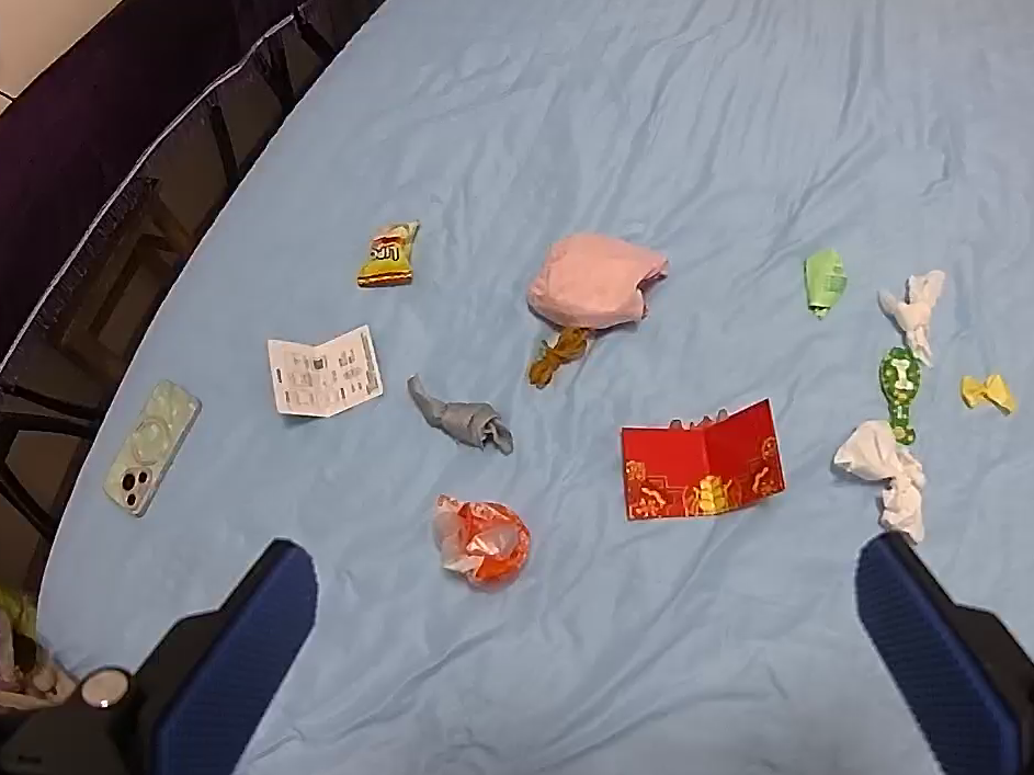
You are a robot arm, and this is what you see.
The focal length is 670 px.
distance camera the red card seen at (704, 462)
In centimeters, please. Just the number. 63.0
longest dimension the red card seen at (704, 462)
In centimeters, please. Just the number. 14.6
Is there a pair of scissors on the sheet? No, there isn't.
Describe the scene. Small items are scattered over a wrinkled light blue sheet, including a phone or phone case, a folded printed paper, a snack packet, a red folded card and several crumpled or knotted pieces. Two dark blue gripper fingers reach in from the lower corners. A dark edge with wooden furniture legs shows at the left.
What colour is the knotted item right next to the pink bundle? Brown
